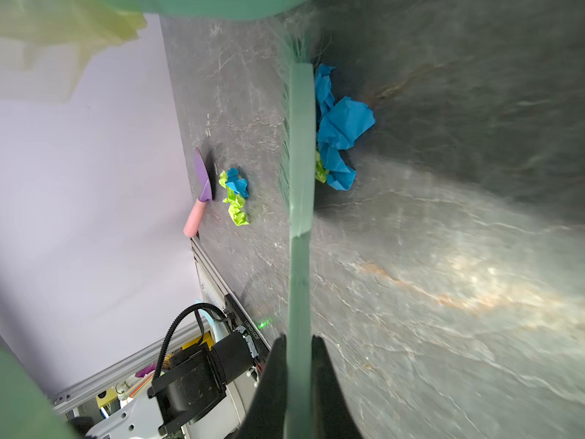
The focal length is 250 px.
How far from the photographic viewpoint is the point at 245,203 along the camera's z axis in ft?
1.031

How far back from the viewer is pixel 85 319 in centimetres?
58.2

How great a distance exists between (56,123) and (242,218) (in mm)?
386

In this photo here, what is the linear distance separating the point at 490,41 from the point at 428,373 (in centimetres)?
16.8

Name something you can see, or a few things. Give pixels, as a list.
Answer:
- brush (301, 152)

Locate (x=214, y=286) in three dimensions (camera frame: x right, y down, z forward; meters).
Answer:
(-0.182, 0.146, 0.587)

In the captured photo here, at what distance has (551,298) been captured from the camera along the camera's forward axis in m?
0.097

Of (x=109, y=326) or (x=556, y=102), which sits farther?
(x=109, y=326)

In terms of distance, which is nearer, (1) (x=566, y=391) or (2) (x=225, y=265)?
(1) (x=566, y=391)

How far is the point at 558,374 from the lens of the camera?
10.2 cm

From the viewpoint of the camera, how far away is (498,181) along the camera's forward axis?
100mm

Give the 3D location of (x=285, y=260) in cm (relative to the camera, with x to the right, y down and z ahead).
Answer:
(-0.7, 4.1, 26.8)

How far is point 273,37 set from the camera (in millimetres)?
184

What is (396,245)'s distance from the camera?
0.149m

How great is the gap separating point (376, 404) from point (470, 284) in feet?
0.483

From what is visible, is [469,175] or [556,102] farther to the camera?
[469,175]

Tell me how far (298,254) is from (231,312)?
43.4 cm

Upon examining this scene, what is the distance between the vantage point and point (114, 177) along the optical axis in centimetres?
50.4
